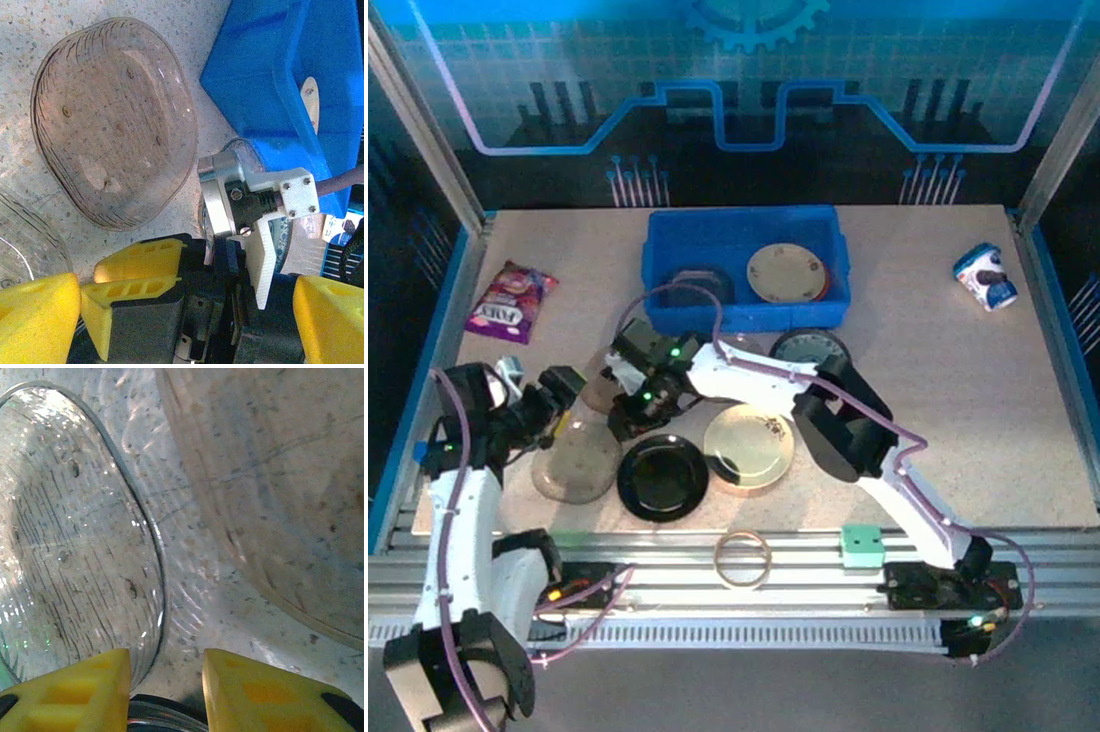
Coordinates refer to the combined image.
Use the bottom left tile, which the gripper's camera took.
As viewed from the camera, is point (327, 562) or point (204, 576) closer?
point (327, 562)

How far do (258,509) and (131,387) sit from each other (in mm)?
70

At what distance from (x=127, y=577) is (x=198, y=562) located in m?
0.037

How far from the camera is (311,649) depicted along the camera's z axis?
3.81 inches

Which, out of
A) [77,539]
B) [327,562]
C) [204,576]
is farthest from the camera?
[77,539]

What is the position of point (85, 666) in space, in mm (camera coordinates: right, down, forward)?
(-25, 30, 75)

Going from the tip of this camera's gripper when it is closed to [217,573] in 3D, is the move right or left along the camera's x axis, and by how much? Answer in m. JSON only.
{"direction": "right", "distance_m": 0.018}

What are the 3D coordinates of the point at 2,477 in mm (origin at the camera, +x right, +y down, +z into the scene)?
(-109, -44, 172)

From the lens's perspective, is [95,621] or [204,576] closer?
[204,576]

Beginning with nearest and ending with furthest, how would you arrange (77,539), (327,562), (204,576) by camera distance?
(327,562) < (204,576) < (77,539)

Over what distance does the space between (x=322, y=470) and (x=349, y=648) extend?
5.3 cm

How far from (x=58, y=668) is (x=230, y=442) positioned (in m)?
0.156

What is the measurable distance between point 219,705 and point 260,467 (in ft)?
0.226

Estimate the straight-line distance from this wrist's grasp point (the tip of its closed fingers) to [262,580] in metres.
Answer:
0.042

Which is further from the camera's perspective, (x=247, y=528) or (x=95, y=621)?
(x=95, y=621)

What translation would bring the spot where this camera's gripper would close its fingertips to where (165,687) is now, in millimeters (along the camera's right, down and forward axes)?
(-3, 26, 39)

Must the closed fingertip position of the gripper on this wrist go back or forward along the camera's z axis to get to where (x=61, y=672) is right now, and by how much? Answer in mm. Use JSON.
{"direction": "back", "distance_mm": 21}

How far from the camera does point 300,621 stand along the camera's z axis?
97mm

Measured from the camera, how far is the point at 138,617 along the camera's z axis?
13.3cm

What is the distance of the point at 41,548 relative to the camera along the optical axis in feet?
0.534

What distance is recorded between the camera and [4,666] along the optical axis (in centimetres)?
22.4

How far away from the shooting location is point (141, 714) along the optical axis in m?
0.113

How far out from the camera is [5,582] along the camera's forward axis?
0.623 ft

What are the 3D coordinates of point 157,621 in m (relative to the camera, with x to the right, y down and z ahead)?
(-0.011, 0.031, 0.128)

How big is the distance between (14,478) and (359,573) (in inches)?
6.85

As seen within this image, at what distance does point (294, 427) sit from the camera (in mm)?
88

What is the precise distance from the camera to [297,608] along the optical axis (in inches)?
3.81
